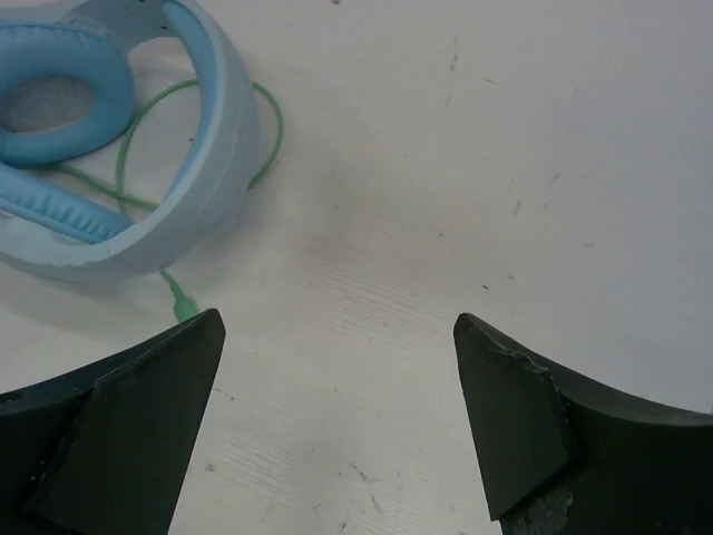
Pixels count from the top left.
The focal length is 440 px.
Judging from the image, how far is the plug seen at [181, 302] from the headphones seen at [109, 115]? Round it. 6 inches
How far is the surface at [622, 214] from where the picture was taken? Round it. 14 inches
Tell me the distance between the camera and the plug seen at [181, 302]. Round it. 12 inches
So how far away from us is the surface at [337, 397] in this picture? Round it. 12 inches
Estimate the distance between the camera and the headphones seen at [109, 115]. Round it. 12 inches
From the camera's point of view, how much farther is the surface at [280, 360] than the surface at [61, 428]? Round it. 10 inches
